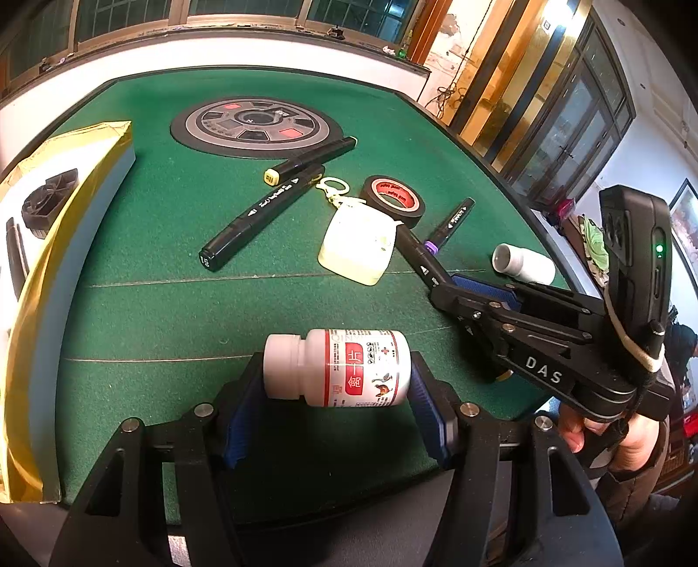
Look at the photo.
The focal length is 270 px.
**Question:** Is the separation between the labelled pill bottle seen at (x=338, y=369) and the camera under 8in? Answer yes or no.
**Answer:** yes

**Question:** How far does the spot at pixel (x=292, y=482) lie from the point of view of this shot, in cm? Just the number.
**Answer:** 9.4

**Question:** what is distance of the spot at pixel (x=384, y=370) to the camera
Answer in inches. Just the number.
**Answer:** 3.9

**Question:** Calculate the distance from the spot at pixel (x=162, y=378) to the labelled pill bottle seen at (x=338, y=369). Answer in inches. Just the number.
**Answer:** 3.3

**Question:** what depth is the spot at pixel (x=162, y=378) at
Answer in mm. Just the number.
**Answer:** 103

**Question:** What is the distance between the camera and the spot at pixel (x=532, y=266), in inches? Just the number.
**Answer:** 8.0

